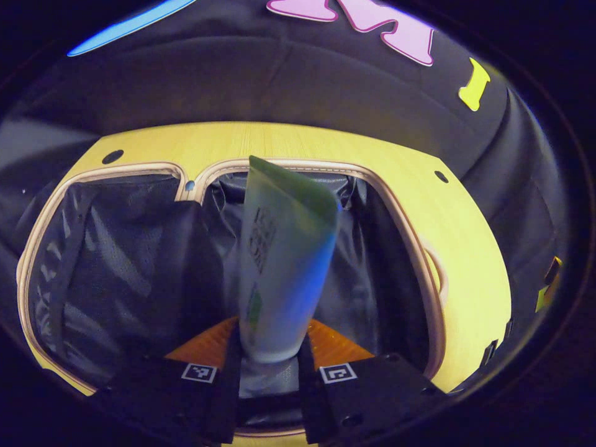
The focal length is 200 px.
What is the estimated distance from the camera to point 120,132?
303mm

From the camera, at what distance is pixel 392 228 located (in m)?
0.22

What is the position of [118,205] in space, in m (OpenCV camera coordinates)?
(-0.210, -0.026, 0.163)

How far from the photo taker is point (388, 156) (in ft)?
1.53

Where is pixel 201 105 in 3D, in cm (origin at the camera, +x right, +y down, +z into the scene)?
(-19.4, -29.2, 31.7)

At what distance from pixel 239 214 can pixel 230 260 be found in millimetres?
68

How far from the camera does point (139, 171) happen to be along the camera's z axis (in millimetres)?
185

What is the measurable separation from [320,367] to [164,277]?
0.452ft

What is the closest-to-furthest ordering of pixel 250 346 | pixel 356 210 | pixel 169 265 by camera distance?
pixel 250 346, pixel 169 265, pixel 356 210

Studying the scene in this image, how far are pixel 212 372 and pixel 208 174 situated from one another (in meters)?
0.21

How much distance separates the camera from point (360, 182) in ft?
0.85

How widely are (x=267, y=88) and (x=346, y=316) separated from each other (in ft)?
1.49

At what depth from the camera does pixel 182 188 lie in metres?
0.18

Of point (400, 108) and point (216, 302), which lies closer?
point (216, 302)

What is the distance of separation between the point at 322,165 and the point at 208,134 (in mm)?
289

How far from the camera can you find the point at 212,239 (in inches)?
7.86

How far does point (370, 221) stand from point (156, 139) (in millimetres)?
464

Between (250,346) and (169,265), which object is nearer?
(250,346)

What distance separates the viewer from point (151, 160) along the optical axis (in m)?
0.29

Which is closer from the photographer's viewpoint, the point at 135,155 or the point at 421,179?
the point at 135,155

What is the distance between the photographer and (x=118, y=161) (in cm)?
26.7

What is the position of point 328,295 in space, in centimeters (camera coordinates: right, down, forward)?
(3.4, 8.6, 19.8)

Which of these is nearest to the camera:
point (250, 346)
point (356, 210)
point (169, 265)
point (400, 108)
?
point (250, 346)
